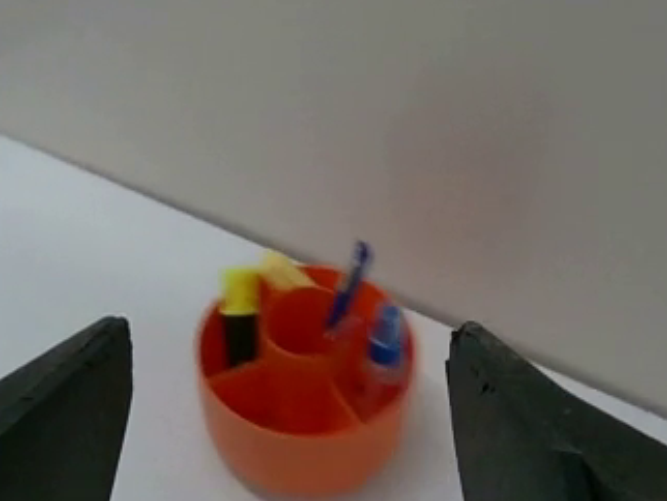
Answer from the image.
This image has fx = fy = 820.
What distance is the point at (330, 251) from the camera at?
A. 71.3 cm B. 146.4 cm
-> A
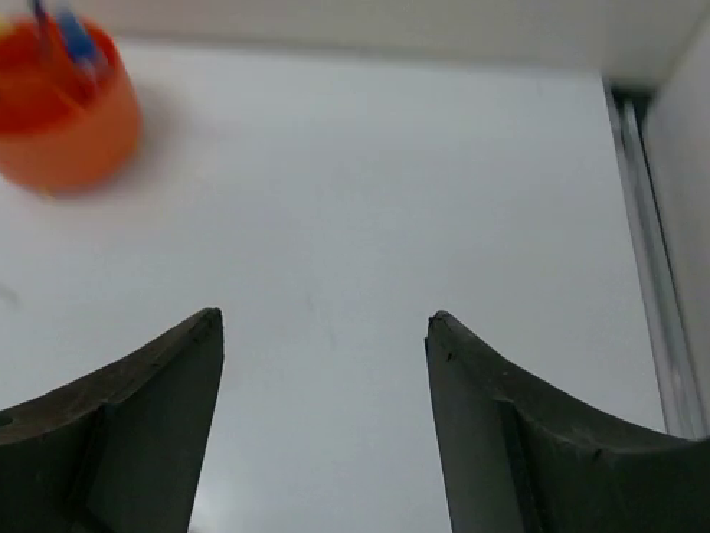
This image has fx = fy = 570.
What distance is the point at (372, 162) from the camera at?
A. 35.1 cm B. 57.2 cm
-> B
